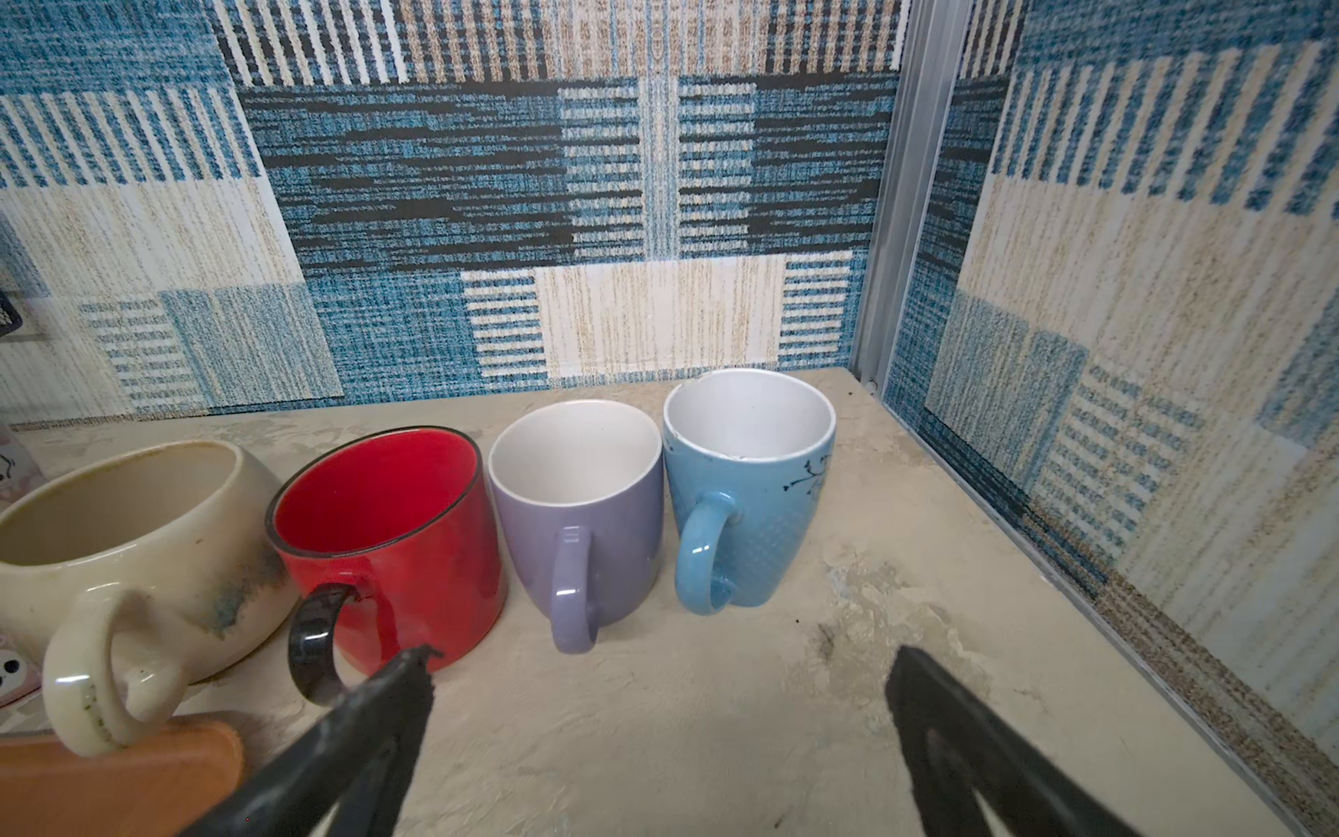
The estimated distance from the orange tray seen at (141, 792) to the mug seen at (574, 460) is 213 mm.
A grasp on the mug seen at (574, 460) requires a jaw opening of about 73 mm.
